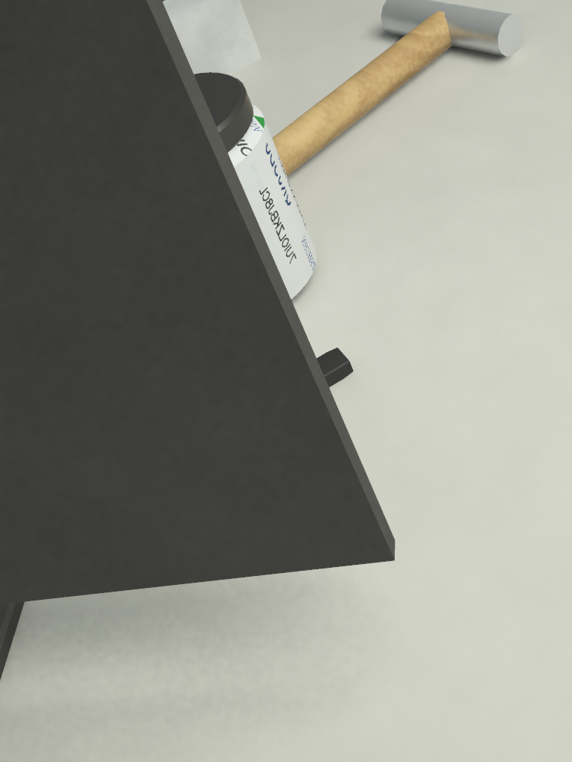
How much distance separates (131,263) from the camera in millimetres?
239

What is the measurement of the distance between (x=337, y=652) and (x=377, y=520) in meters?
0.102

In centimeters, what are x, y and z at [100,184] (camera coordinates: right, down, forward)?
(-4.2, -4.5, 22.3)

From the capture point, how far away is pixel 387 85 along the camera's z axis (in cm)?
65.1

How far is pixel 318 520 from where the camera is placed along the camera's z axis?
1.012ft

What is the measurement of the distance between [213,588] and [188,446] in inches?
6.21

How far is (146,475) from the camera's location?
300 mm

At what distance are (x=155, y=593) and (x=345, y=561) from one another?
142mm

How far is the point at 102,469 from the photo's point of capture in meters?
0.299

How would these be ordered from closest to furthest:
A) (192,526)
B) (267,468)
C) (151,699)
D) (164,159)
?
(164,159), (267,468), (192,526), (151,699)

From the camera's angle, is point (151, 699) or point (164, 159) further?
point (151, 699)

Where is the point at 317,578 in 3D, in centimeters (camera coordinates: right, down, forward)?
(1.3, 8.3, 41.5)

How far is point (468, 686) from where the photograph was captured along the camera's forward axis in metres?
0.360

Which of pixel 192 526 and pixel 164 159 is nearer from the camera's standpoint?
pixel 164 159

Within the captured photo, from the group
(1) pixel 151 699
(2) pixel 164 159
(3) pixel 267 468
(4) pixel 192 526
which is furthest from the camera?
(1) pixel 151 699

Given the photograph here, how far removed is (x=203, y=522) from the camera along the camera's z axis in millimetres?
315

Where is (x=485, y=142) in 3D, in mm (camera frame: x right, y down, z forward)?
(120, -143, 594)

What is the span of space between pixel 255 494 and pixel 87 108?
0.442 ft

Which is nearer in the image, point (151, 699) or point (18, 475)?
point (18, 475)

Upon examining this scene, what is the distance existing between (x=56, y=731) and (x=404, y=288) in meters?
0.276

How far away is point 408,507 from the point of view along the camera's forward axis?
425 millimetres

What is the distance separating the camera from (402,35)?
2.345 feet

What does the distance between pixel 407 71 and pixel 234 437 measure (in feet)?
1.462
